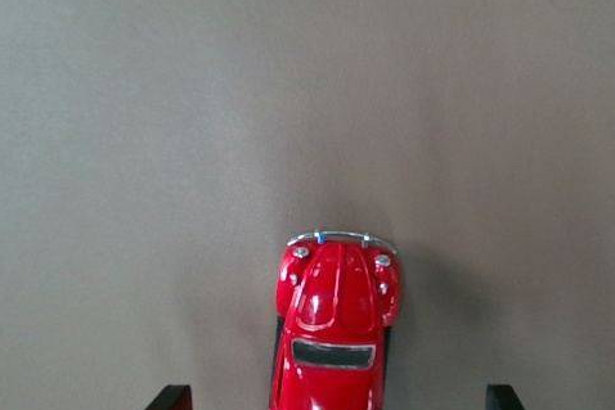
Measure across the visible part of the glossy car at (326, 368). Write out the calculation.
Real size ≈ 4.1 cm
Opposite edges: (275, 364), (384, 374)
Size in pixels = √((384 − 275)² + (374 − 364)²) = 109 px
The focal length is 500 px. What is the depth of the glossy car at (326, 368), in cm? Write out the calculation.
Depth = focal length × real size ÷ size in pixels = 500 × 4.1 ÷ 109 = 18.8 cm
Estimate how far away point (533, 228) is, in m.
0.21
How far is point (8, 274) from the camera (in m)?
0.20
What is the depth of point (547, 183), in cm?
21.4
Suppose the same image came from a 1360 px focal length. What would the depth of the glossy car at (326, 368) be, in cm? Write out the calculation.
Depth = focal length × real size ÷ size in pixels = 1360 × 4.1 ÷ 109 = 51.2 cm
